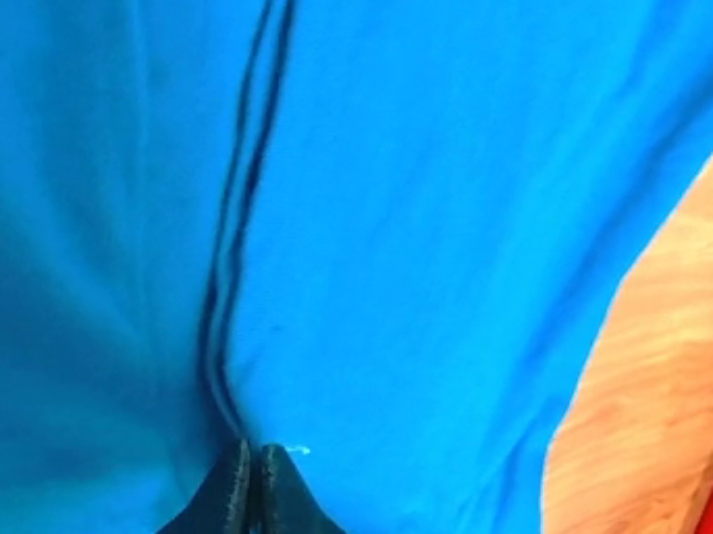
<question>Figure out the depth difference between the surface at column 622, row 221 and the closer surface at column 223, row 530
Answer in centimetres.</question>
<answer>The surface at column 622, row 221 is 13.4 cm farther back.</answer>
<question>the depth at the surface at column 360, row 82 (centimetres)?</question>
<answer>Around 15.5 cm.</answer>
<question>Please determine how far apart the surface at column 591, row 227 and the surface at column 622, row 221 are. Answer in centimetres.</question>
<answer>Around 1.1 cm.</answer>
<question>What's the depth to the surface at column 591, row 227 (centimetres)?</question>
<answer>I'd say 22.7 cm.</answer>
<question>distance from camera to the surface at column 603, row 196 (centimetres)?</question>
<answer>About 22.5 cm from the camera.</answer>
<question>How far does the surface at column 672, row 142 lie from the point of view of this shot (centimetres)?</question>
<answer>Its depth is about 22.9 cm.</answer>
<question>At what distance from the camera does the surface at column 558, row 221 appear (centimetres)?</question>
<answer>It's about 21.5 cm away.</answer>
